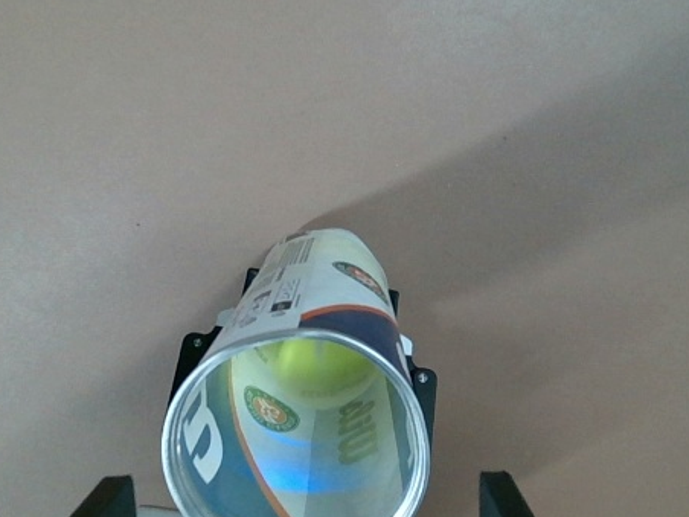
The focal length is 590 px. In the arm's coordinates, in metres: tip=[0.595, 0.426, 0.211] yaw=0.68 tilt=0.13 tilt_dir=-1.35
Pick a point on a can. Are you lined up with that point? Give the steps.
Can: at (294, 438)
Going straight down, the gripper lands at: (346, 286)
Gap right in the picture ≈ -0.011 m
Gap up in the picture ≈ -0.012 m
Picture right, in the arm's axes = (cos(yaw), sin(yaw)) = (cos(0.68), sin(0.68)) = (0.778, 0.629)
Picture up, in the arm's axes = (-sin(yaw), cos(yaw)) = (-0.629, 0.778)
Move = gap right × picture right + gap up × picture up = -0.011 × (0.778, 0.629) + (-0.012) × (-0.629, 0.778) = (-0.001, -0.016) m
Target = tip + move = (0.595, 0.426) + (-0.001, -0.016) = (0.594, 0.410) m
Length of the move = √((-0.001)² + (-0.016)²) = 0.016 m
Lined up (within 0.02 m)? 0.016 < 0.02, so yes
